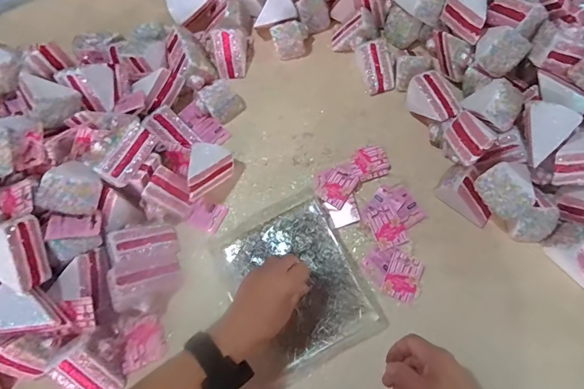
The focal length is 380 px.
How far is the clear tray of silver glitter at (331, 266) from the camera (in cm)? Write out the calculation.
Opposite edges: (258, 212), (338, 353)
Physical span ≈ 24.0 cm
Span in pixels = √((338 − 258)² + (353 − 212)²) = 162 px
Depth = focal length × physical span / span in pixels = 380 × 24.0 / 162 = 56.3 cm
